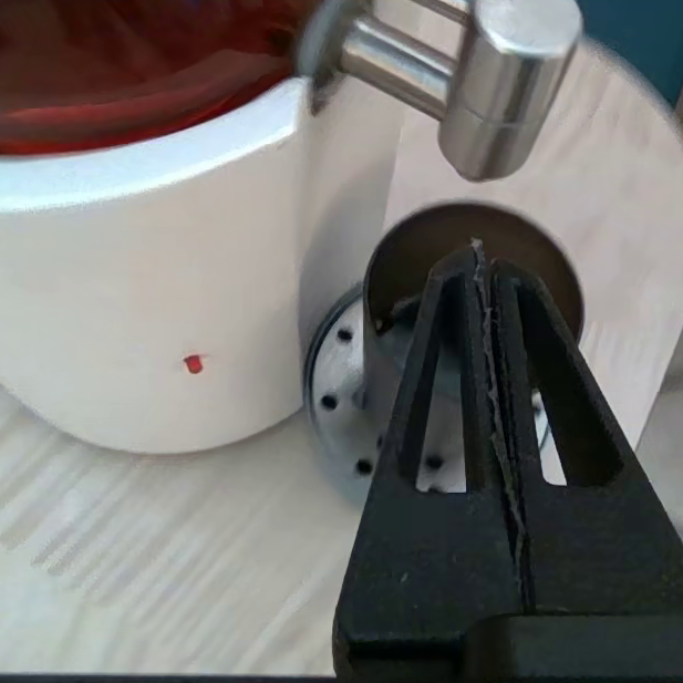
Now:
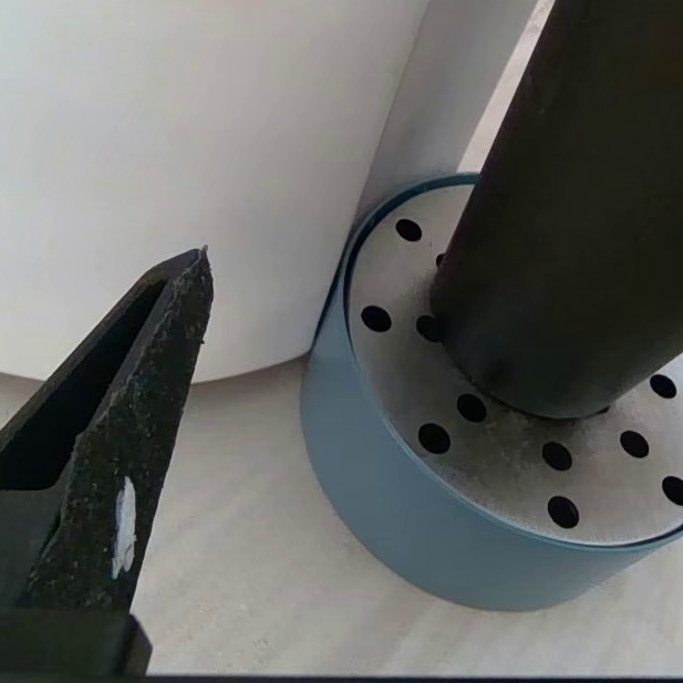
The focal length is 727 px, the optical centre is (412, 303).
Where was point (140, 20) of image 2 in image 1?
[178, 376]
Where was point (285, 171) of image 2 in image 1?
[257, 378]
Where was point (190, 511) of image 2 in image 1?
[257, 501]
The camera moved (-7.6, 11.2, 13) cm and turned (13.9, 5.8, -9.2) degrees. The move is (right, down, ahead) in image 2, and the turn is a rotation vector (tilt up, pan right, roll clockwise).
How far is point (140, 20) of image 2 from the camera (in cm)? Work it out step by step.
Same point in image 1: (178, 376)
Lens distortion: small
Without the rotation = (178, 376) rotated by (-13.9, -5.8, 9.2) degrees = (55, 519)
Parallax in y = 519 − 20 = 499 px
Pixels from centre = 519 − 303 = 216 px
Depth = (focal length × move down − pixels from centre × move ahead) / parallax = (727 × 11.2 − 216 × 13) / 499 = (8142.4 − 2808) / 499 = 5334.4 / 499 = 10.7 cm
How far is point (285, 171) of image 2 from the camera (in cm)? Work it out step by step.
Same point in image 1: (257, 378)
Lens distortion: small
Without the rotation = (257, 378) rotated by (-13.9, -5.8, 9.2) degrees = (142, 534)
Parallax in y = 534 − 171 = 363 px
Pixels from centre = 534 − 303 = 231 px
Depth = (focal length × move down − pixels from centre × move ahead) / parallax = (727 × 11.2 − 231 × 13) / 363 = (8142.4 − 3003) / 363 = 5139.4 / 363 = 14.2 cm
